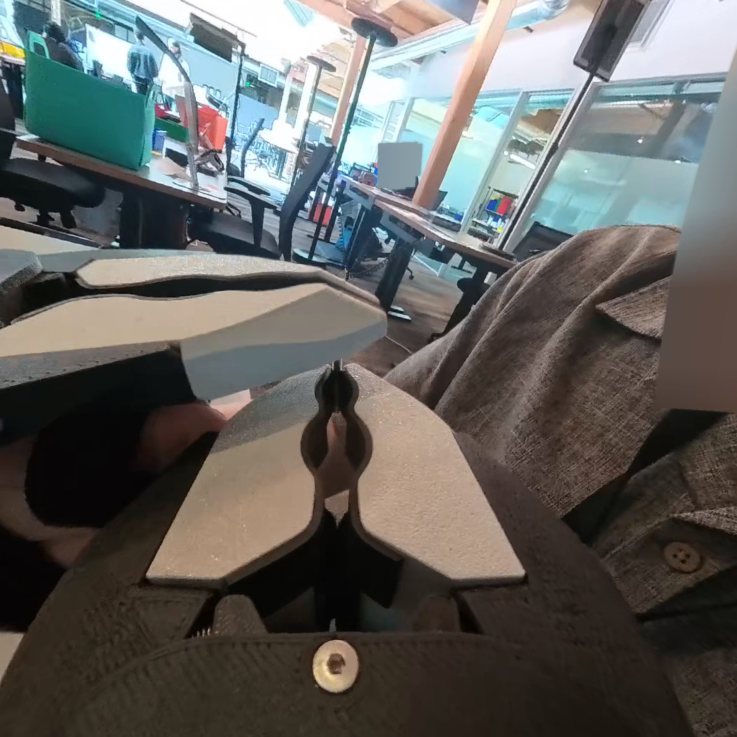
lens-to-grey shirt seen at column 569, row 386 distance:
23 centimetres
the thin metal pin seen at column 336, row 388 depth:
12 centimetres
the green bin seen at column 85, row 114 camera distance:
151 centimetres
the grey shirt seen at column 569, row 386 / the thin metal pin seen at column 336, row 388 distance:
16 centimetres
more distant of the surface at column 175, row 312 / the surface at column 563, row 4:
the surface at column 563, row 4
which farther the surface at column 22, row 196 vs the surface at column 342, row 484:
the surface at column 22, row 196
